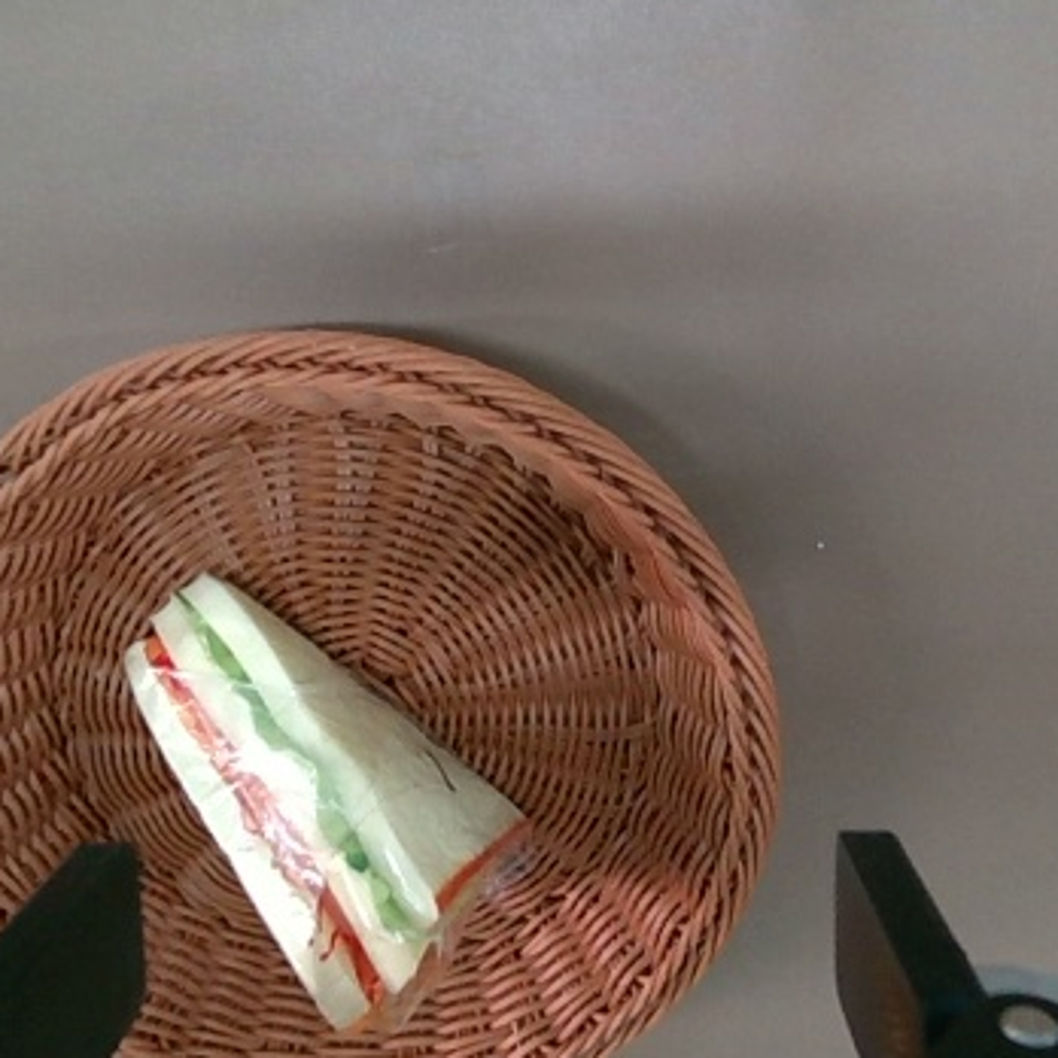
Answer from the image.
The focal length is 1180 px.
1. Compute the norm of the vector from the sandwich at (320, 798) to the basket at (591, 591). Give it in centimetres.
11.8 cm.
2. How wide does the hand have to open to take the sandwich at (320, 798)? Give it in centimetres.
7.1 cm.
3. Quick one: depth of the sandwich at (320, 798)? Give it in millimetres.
351 mm.
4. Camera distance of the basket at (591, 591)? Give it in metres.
0.418 m.
